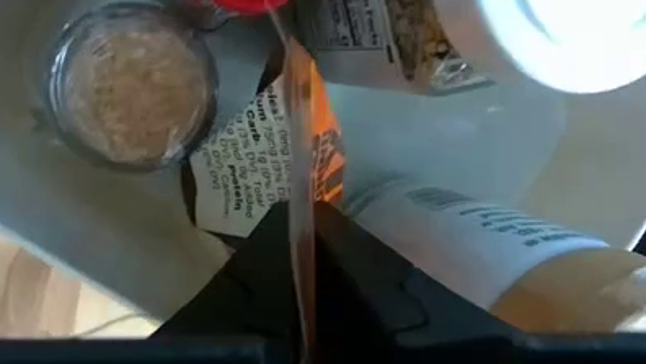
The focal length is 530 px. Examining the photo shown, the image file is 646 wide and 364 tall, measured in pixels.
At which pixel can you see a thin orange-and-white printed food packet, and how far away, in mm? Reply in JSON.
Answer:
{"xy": [268, 134], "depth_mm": 116}

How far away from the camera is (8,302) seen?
166 millimetres

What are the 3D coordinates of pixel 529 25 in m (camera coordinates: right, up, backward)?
(0.031, 0.024, -0.083)

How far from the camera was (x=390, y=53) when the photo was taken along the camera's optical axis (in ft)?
0.371

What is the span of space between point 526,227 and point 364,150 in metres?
0.076

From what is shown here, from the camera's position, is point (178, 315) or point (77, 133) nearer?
point (178, 315)

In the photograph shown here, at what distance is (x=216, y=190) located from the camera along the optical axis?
0.414 feet

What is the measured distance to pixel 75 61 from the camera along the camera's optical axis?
0.337 feet

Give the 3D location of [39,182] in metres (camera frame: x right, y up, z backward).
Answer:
(-0.058, 0.000, -0.103)

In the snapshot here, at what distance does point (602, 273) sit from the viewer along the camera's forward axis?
10.5 centimetres

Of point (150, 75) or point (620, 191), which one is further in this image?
point (620, 191)

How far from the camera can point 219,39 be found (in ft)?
0.557

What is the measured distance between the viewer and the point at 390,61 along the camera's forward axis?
11.5cm

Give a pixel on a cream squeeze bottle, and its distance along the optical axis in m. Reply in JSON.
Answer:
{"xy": [558, 278], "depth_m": 0.107}

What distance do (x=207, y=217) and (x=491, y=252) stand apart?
6.6 centimetres

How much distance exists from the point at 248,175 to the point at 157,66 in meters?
0.032

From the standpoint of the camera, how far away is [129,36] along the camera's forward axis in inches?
4.13

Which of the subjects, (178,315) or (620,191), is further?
(620,191)

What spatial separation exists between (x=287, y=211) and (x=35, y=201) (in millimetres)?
48
